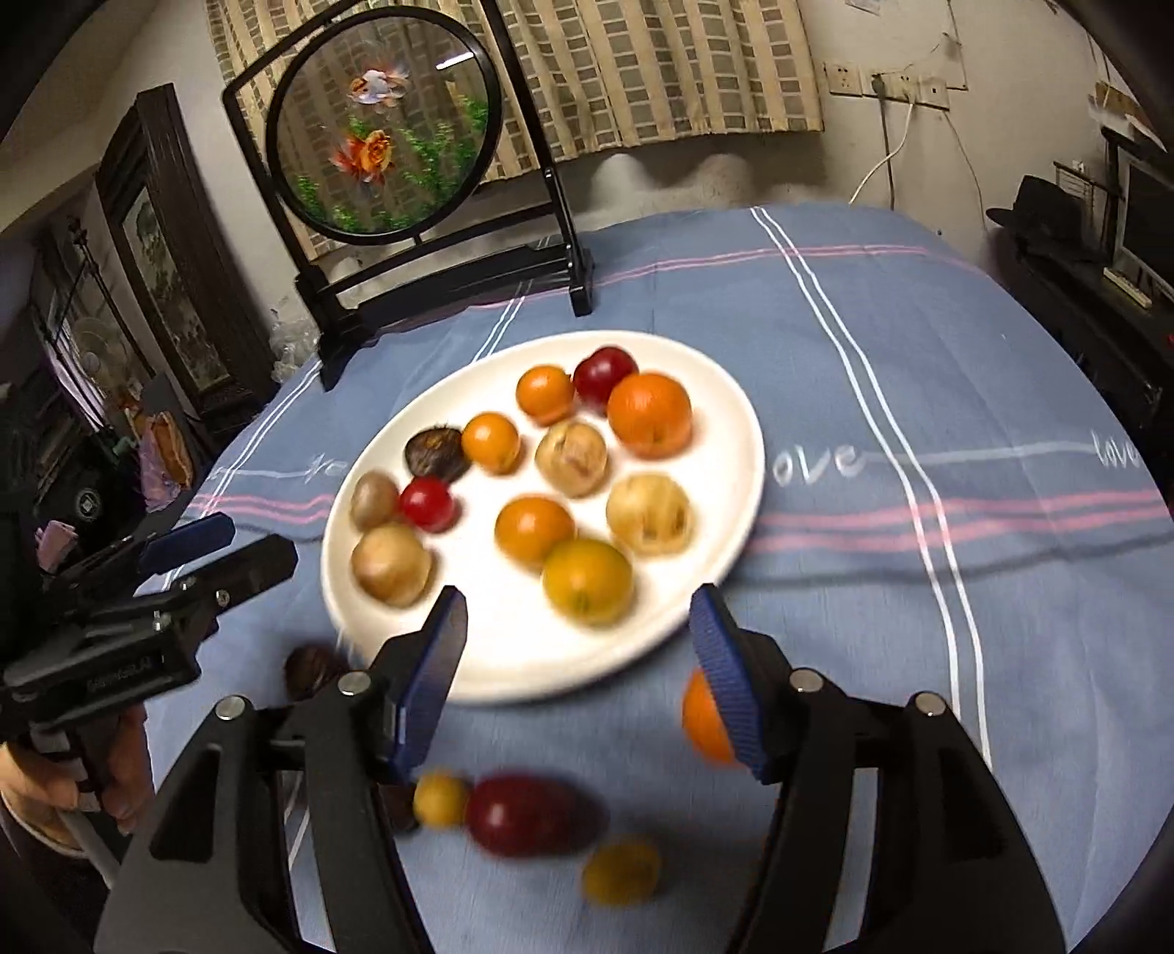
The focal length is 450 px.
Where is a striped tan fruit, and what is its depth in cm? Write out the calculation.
Location: (573, 457)
Opposite edges: (549, 483), (600, 433)
Apparent size = √((600 − 549)² + (483 − 433)²) = 71 px
Actual size ≈ 3.7 cm
Distance from the camera = focal length × actual size / apparent size = 450 × 3.7 / 71 = 23.5 cm
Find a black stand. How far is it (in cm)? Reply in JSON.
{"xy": [441, 287], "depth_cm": 48.4}
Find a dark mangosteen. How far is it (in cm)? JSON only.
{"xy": [439, 456], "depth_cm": 27.4}
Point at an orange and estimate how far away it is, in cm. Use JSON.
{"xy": [705, 723], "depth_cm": 13.1}
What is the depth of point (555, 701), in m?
0.174
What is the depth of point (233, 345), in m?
1.189
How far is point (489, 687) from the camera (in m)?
0.154
